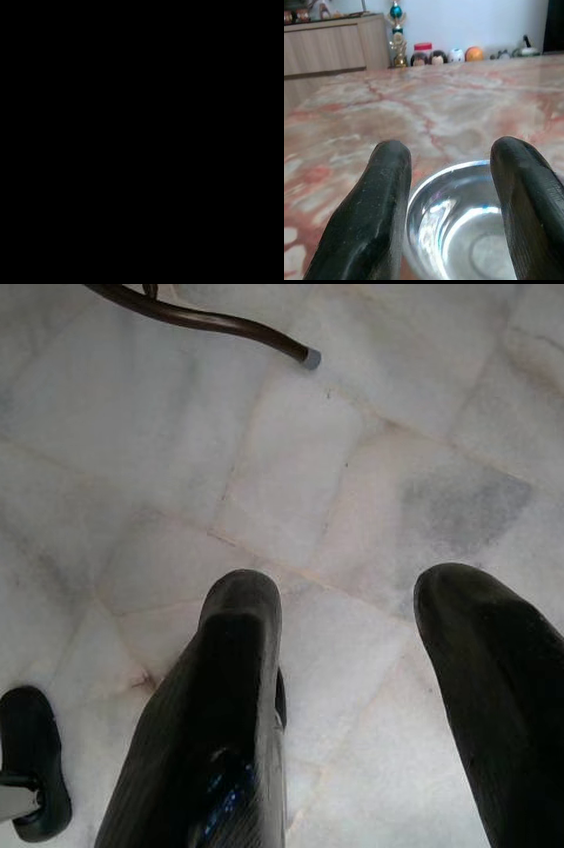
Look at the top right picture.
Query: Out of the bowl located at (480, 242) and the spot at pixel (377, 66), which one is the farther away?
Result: The spot at pixel (377, 66) is deeper.
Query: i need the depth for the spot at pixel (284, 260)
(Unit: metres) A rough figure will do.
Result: Roughly 0.23 m.
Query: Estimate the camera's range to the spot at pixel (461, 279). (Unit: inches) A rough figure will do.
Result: The depth is 8 in.
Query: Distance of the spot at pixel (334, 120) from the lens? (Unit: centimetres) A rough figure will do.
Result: 52 cm, roughly.
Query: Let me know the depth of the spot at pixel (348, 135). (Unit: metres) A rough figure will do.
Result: Around 0.45 m.
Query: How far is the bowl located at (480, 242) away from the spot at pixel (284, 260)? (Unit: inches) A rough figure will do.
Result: The distance is about 7 in.
